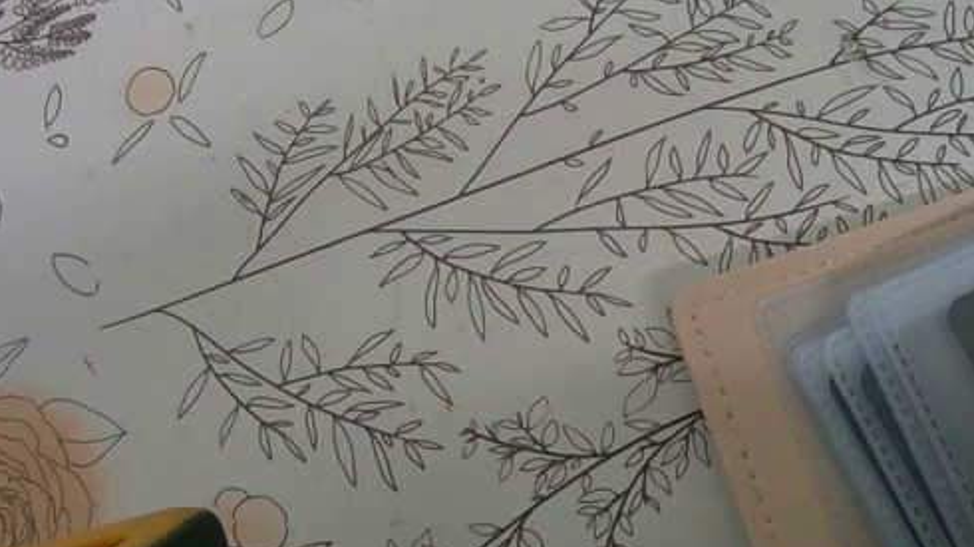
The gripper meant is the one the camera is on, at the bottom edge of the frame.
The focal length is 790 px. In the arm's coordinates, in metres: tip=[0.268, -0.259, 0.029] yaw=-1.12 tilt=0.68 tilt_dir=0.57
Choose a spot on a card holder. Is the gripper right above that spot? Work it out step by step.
Card holder: pixel (746, 412)
Going straight down, the gripper lands at: (618, 525)
Error right in the picture ≈ 0.019 m
Error up in the picture ≈ 0.016 m
Picture right, in the arm's axes = (cos(yaw), sin(yaw)) = (cos(-1.12), sin(-1.12)) = (0.436, -0.900)
Picture up, in the arm's axes = (-sin(yaw), cos(yaw)) = (0.900, 0.436)
Move = error right × picture right + error up × picture up = 0.019 × (0.436, -0.900) + 0.016 × (0.900, 0.436) = (0.023, -0.010) m
Goal = tip + move = (0.268, -0.259) + (0.023, -0.010) = (0.291, -0.269) m
Length of the move = √(0.023² + (-0.010)²) = 0.025 m
Lined up (within 0.02 m)? 0.025 ≥ 0.02, so no
